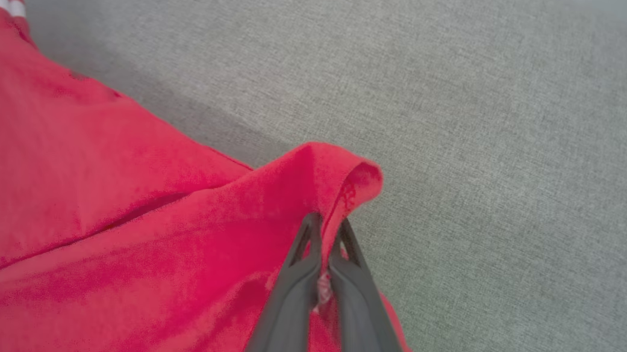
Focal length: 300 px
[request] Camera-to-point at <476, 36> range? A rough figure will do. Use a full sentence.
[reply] In this image, the depth of the point at <476, 36> is roughly 7 inches.
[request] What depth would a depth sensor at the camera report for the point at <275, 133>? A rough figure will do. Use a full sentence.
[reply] Looking through the camera, the point at <275, 133> is about 7 inches away.
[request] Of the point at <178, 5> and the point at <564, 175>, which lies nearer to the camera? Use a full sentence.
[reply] The nearer to the camera, of the point at <178, 5> and the point at <564, 175>, is the point at <564, 175>.
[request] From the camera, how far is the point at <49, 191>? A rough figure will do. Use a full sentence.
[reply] The camera sees the point at <49, 191> at a depth of 6 inches.
